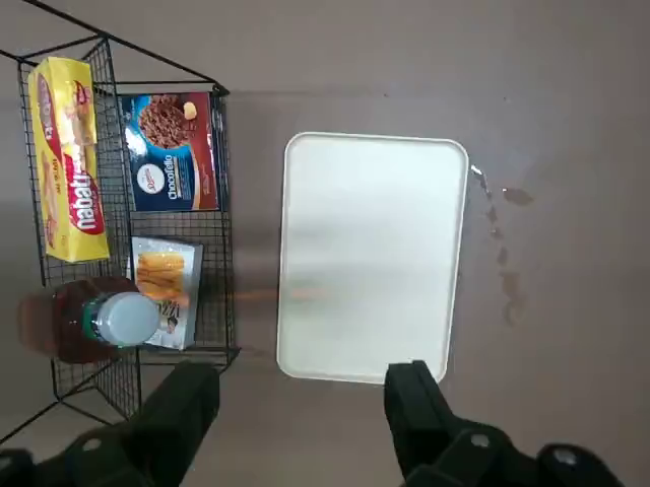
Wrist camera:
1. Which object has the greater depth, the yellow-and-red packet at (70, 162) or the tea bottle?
The yellow-and-red packet.
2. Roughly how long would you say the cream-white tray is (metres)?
0.385 metres.
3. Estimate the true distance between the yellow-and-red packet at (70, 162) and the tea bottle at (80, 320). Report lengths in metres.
0.164 metres.
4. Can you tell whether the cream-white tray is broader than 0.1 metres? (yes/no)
Yes.
